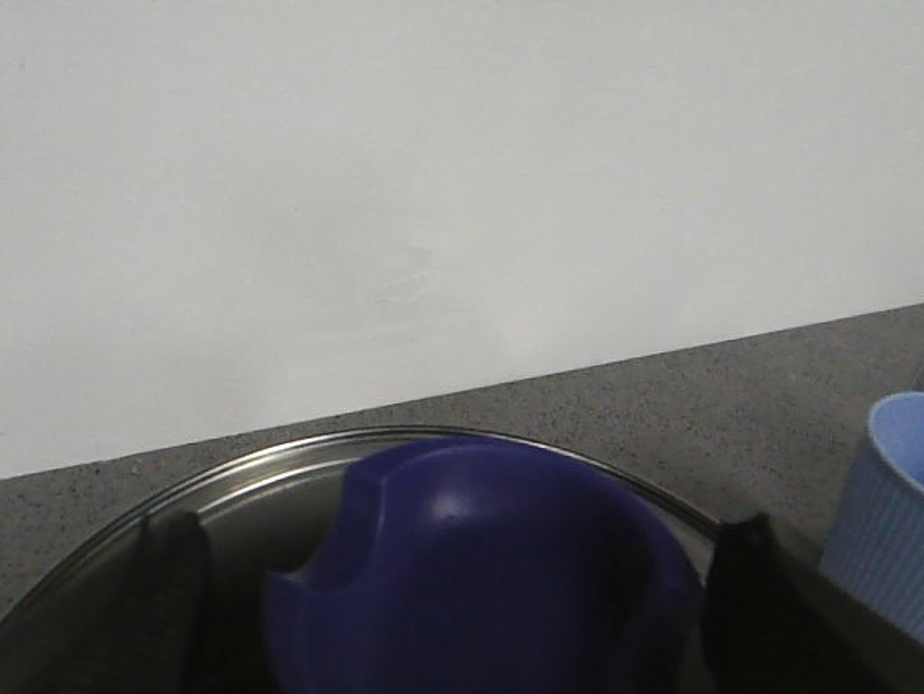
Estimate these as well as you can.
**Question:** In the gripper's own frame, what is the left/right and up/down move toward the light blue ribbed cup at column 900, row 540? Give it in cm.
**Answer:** Right: 16.5cm, down: 9.9cm.

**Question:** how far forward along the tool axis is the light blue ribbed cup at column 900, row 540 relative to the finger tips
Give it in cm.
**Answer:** Approximately 15.3cm.

